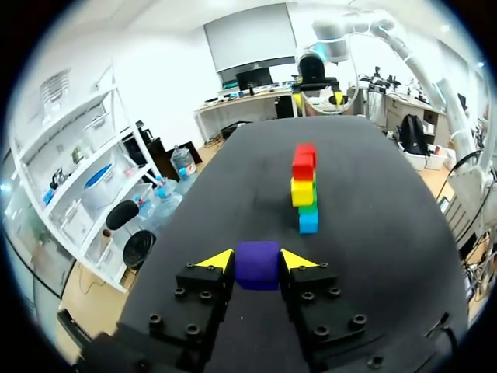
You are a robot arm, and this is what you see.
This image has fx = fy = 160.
Query: Judging by the image, how wide do you think the red cube at (303, 166) is, in millimeters?
Result: 32 mm
Query: What's the camera depth reading for the red cube at (303, 166)?
a) 70 mm
b) 125 mm
c) 224 mm
Result: c
Query: If I'm looking through this camera, how far away is the purple cube at (256, 256)?
a) 212 mm
b) 104 mm
c) 51 mm
Result: b
